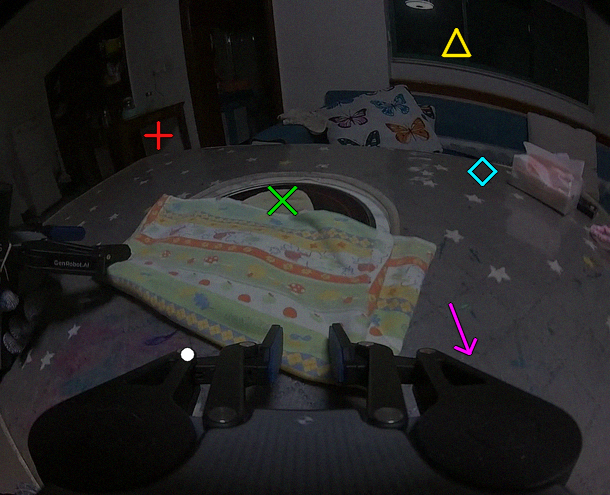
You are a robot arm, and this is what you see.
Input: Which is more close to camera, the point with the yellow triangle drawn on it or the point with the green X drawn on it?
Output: The point with the green X drawn on it.
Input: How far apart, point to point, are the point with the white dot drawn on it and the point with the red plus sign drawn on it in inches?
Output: 116.9 inches.
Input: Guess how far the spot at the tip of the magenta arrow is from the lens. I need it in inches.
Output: 6.2 inches.
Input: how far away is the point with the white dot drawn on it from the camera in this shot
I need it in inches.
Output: 3.4 inches.
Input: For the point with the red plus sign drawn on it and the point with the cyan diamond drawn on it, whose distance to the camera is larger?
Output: The point with the red plus sign drawn on it.
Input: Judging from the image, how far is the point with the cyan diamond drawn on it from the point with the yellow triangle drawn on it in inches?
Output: 91.8 inches.
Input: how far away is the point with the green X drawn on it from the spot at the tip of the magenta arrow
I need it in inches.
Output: 10.9 inches.
